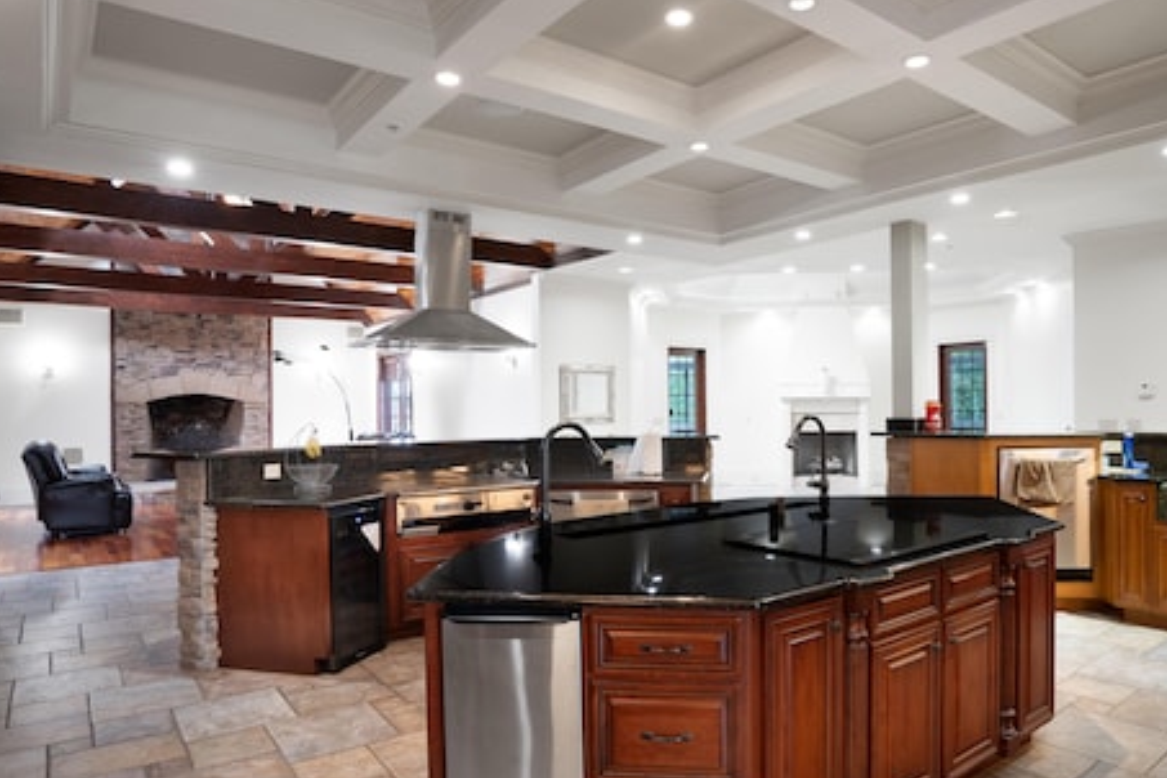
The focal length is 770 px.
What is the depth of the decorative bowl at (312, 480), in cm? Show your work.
Edge pixels: (286, 470), (338, 469)
True size: about 29.8 cm
Size in the image = sqrt((338 - 286)^2 + (470 - 469)^2) = 52 px
Depth = focal length * true size / size in the image = 770 * 29.8 / 52 = 441.3 cm
